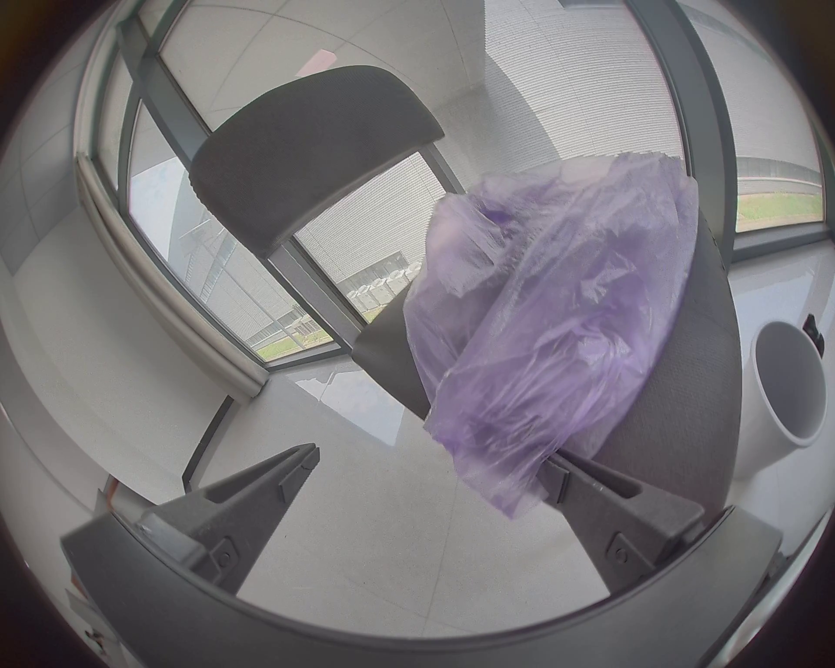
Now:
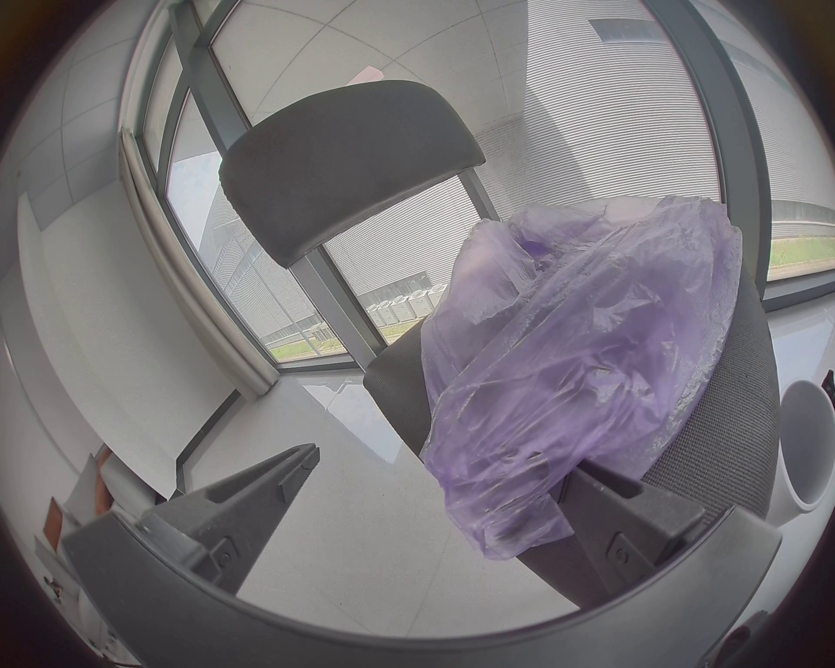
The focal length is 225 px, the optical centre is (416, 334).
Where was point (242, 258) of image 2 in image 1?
[212, 263]
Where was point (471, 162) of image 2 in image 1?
[430, 138]
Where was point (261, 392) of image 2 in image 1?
[253, 394]
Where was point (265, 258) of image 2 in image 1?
[236, 260]
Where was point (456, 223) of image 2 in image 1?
[424, 200]
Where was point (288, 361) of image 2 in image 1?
[275, 359]
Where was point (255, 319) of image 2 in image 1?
[236, 323]
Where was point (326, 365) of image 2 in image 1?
[314, 356]
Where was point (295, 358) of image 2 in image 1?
[282, 355]
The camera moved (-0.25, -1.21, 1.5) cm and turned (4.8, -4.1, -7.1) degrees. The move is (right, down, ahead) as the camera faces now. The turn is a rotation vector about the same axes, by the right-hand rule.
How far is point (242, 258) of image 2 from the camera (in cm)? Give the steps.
In image 1: (212, 263)
Lens distortion: too large to triangulate
Depth by eye ≈ 121.2 cm
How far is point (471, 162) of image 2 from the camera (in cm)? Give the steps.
In image 1: (430, 138)
Lens distortion: too large to triangulate
Depth by eye ≈ 32.6 cm
